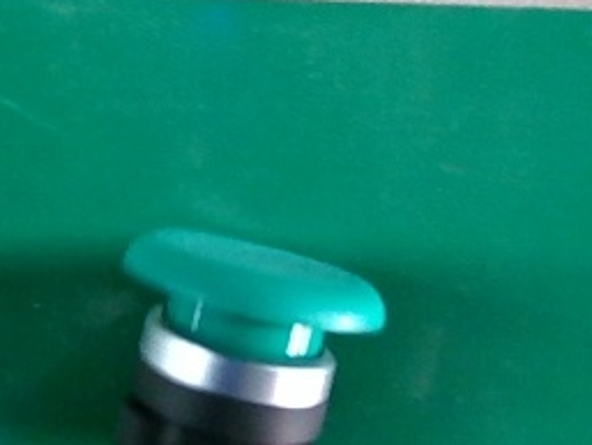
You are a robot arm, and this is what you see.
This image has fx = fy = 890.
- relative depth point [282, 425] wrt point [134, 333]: -2 centimetres.
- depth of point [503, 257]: 15 centimetres.
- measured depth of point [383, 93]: 15 centimetres.
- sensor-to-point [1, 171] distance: 14 centimetres.
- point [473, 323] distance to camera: 15 centimetres.
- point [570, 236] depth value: 15 centimetres.
